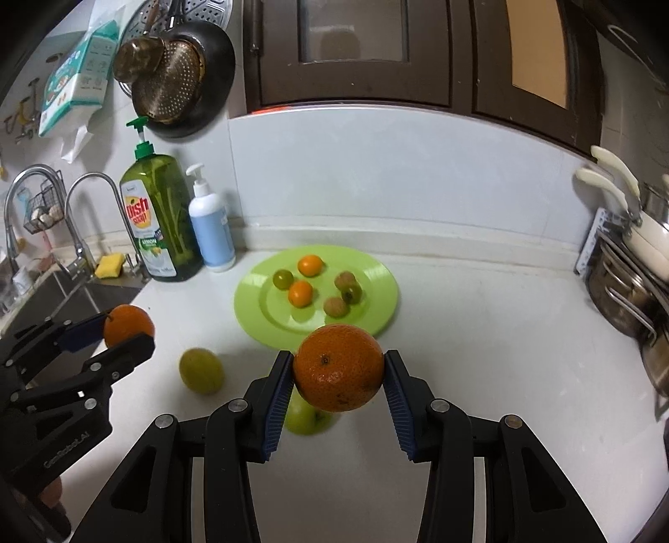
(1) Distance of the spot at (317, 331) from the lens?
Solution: 116 mm
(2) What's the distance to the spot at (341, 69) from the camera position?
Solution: 319 mm
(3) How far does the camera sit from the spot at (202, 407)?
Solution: 223 mm
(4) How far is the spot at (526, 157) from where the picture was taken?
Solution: 307 mm
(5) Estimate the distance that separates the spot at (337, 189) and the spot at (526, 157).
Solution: 337 mm
